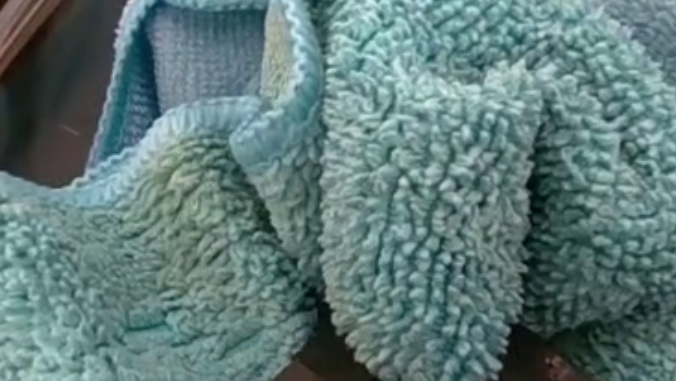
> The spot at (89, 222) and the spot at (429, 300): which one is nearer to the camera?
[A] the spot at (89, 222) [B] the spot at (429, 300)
[B]
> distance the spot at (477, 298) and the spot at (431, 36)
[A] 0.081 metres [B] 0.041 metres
[B]
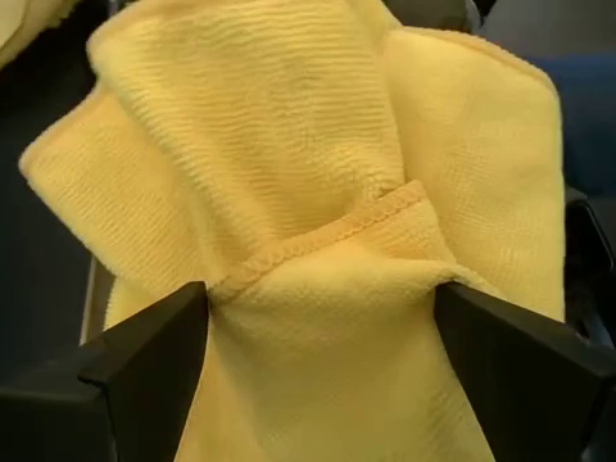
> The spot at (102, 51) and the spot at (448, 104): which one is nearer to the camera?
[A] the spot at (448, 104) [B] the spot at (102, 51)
[B]
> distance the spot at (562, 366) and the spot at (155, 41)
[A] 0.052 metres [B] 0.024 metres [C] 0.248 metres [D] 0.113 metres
[D]
